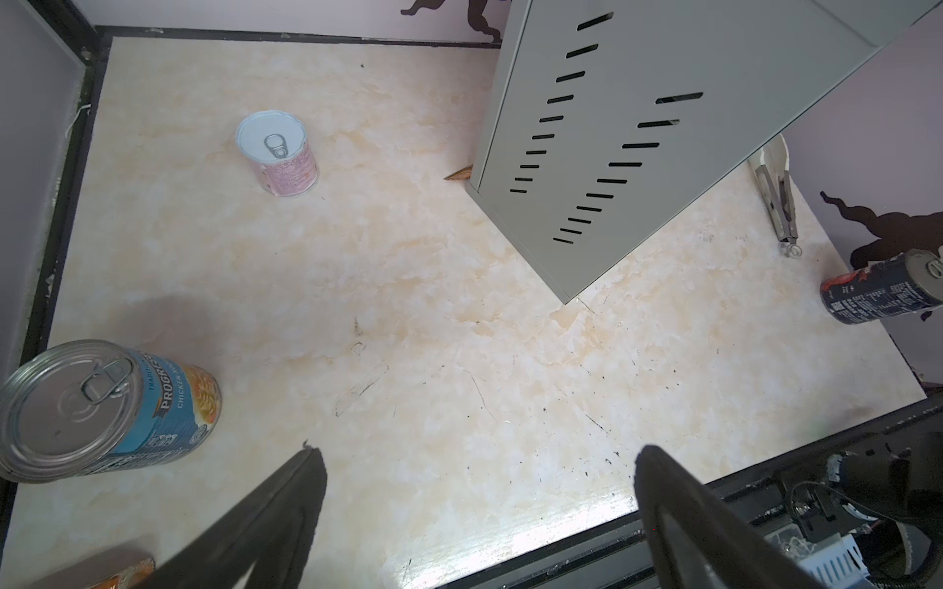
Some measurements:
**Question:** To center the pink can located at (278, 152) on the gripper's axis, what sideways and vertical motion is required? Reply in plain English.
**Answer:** Shift it 22.4 cm left and 4.0 cm up.

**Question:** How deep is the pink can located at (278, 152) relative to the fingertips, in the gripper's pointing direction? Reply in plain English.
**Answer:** Roughly 34.2 cm.

